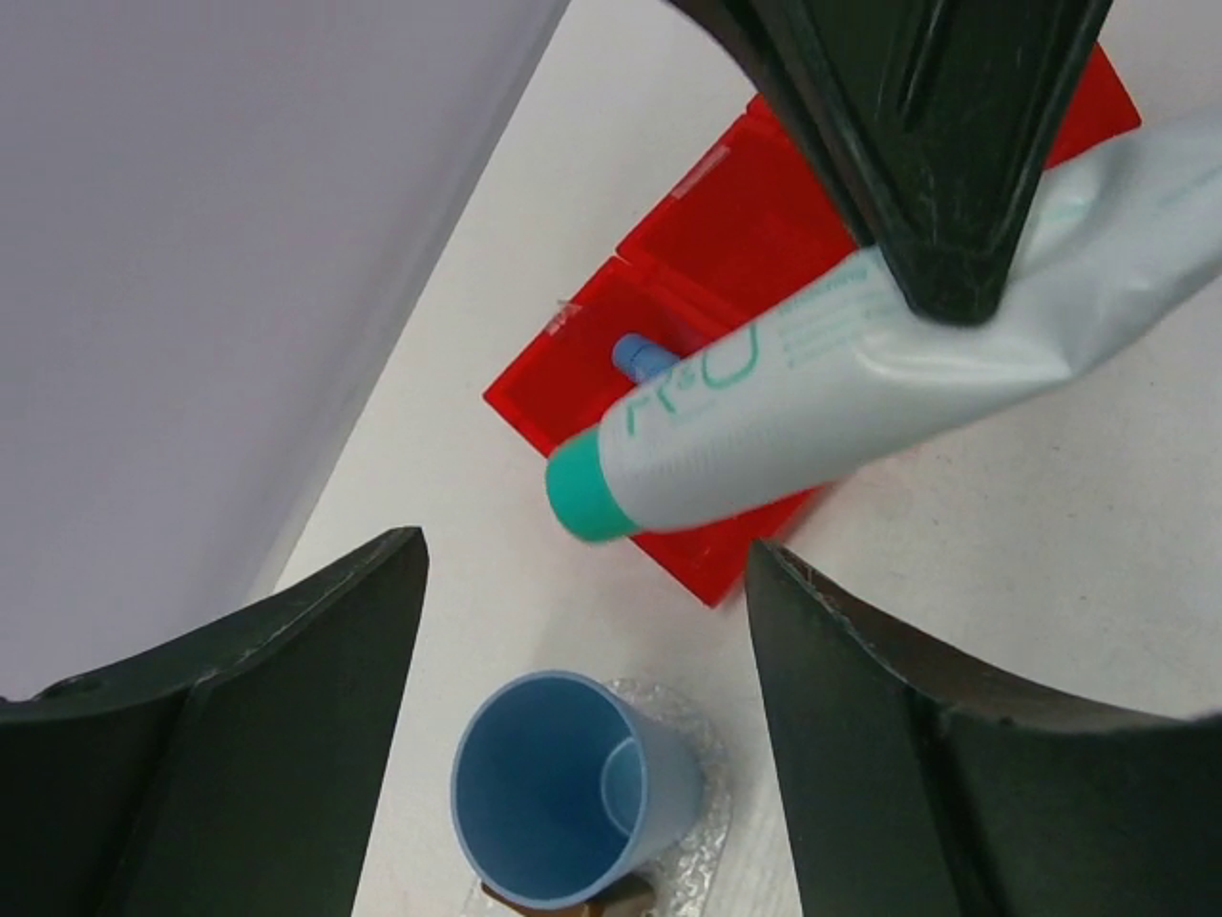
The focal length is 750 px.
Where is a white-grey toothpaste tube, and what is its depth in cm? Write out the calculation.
Location: (837, 381)
Edge pixels: (861, 251), (941, 431)
Size in pixels = √((941 - 861)² + (431 - 251)²) = 197 px
Real size ≈ 3.6 cm
Depth = focal length · real size / size in pixels = 750 · 3.6 / 197 = 13.7 cm
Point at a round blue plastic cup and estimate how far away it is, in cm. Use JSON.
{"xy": [575, 788], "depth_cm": 38.7}
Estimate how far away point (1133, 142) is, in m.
0.122
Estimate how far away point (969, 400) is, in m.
0.128
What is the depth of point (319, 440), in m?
0.618
